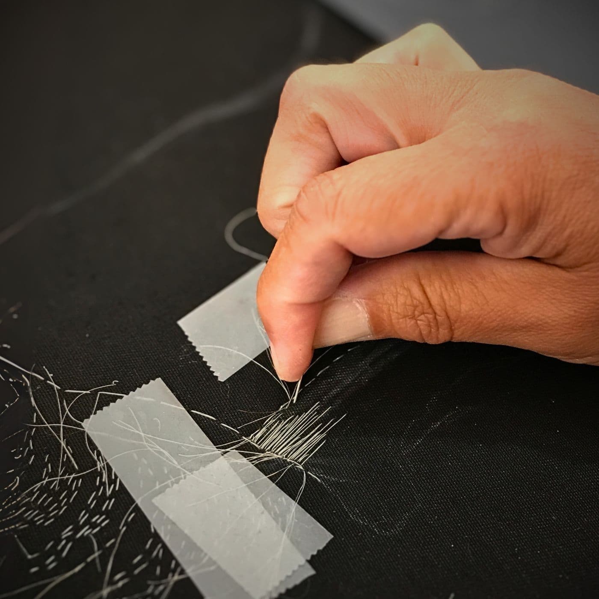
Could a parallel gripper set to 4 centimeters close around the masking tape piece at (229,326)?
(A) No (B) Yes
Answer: B
